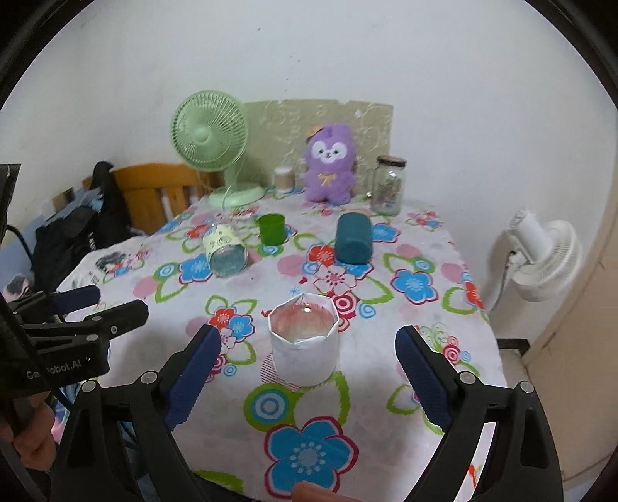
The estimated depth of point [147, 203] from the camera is 84.9 centimetres.
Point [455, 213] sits 64.6 centimetres from the camera.
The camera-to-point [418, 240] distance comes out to 47.0 centimetres.
